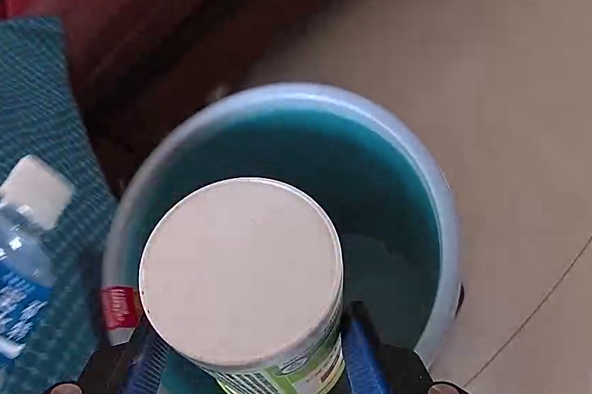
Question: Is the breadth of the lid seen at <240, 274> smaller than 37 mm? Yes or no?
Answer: no

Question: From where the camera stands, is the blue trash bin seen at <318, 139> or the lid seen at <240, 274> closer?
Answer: the lid

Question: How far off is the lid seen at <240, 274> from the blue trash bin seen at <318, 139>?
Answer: about 0.215 m

